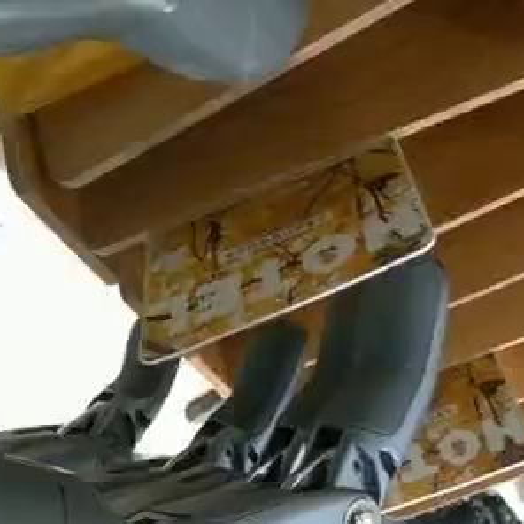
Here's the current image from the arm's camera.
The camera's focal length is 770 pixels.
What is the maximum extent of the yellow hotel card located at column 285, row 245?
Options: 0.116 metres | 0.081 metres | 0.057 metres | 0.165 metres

0.057 metres

